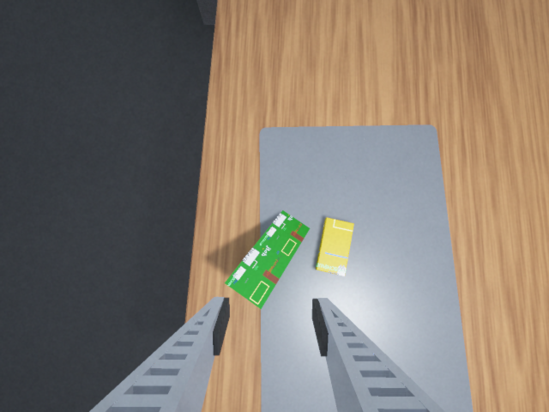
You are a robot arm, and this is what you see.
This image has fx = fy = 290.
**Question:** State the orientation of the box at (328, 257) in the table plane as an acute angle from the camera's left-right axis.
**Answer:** About 77°.

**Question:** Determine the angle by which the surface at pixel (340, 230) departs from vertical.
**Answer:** About 90°.

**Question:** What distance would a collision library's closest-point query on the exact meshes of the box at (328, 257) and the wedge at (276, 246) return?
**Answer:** About 0.6 inches.

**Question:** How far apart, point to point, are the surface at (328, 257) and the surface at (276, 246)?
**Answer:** About 2.7 inches.

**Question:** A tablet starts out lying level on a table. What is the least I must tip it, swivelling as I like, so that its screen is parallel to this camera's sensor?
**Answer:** About 11°.

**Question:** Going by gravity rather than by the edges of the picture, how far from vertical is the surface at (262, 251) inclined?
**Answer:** About 50°.

